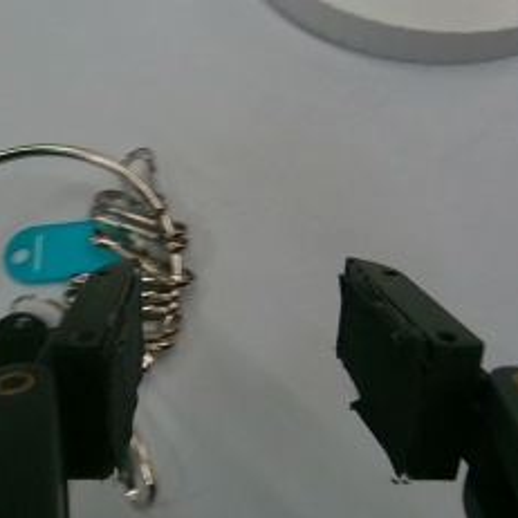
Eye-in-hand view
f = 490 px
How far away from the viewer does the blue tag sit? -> It's roughly 16.8 cm from the lens.
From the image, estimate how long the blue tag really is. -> Approximately 3.5 cm.
